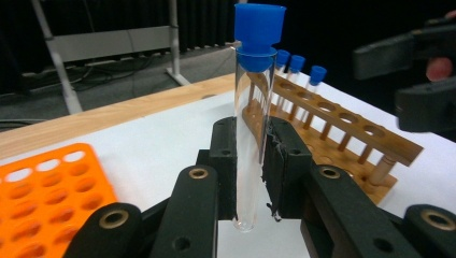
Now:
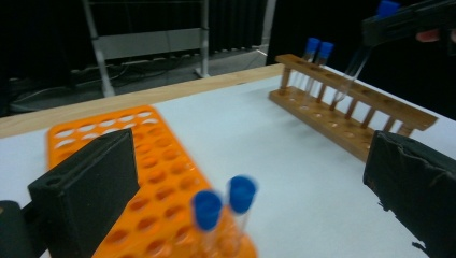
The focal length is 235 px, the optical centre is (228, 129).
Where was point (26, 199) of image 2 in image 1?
out of view
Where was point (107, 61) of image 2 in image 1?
[66, 64]
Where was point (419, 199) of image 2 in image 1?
on the gripper
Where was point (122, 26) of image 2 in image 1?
[82, 24]
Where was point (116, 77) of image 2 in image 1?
[79, 81]
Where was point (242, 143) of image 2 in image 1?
hidden
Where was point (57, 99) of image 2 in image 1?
[9, 107]
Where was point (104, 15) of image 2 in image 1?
[60, 12]
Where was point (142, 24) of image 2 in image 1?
[105, 21]
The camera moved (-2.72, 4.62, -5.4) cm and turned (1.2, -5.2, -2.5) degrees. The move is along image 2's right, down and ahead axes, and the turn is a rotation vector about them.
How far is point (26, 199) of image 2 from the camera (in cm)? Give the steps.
Same point in image 1: out of view, so can't triangulate
Estimated depth ≈ 24.3 cm
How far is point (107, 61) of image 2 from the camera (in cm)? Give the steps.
Same point in image 1: (66, 64)
Lens distortion: small
Corrected for the turn = (66, 64) rotated by (-1.2, 5.2, 2.5) degrees = (99, 67)
Disparity in x = 99 − 107 = -8 px, too small to triangulate
Estimated depth ≈ 196.7 cm
